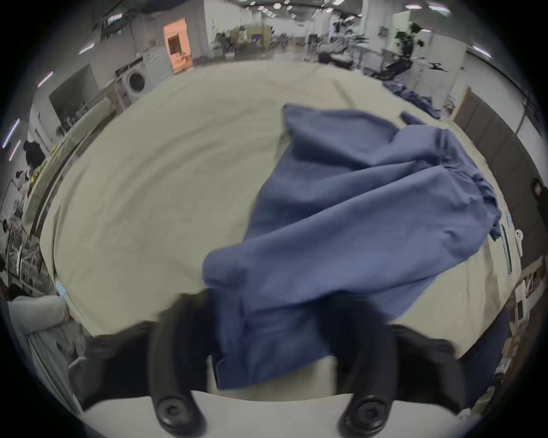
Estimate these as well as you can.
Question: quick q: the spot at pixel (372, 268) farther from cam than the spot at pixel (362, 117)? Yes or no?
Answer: No

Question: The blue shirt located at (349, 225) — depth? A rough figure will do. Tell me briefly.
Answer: 14 centimeters from the camera.

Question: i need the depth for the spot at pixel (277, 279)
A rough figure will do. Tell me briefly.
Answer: Maybe 13 centimeters.

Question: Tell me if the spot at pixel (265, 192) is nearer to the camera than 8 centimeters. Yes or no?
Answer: No

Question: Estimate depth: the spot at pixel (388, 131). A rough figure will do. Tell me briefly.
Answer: Roughly 20 centimeters.

